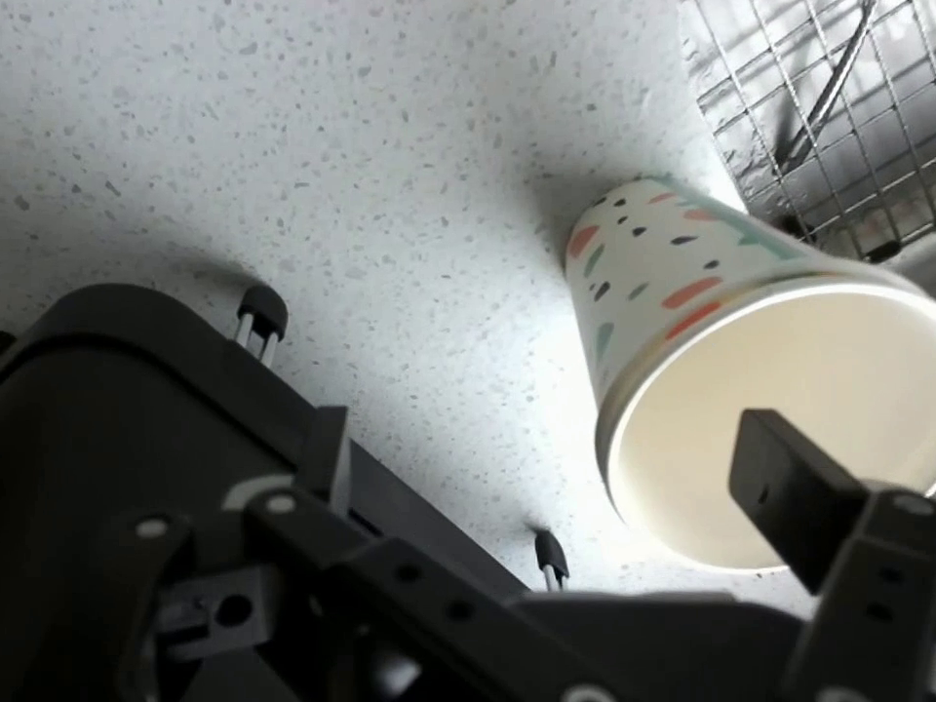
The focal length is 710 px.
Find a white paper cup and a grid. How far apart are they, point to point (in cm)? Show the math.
White paper cup: at (718, 310), depth ≈ 15.8 cm
Grid: at (917, 137), depth ≈ 49.1 cm
Difference across the image ≈ 31.5 cm
Depth difference = 49.1 - 15.8 = 33.3 cm
Straight-line distance = √(difference across the image² + depth difference²) = √(31.5² + 33.3²) = 45.8 cm
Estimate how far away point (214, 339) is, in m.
0.21
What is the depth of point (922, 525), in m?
0.11
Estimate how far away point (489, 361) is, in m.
0.30
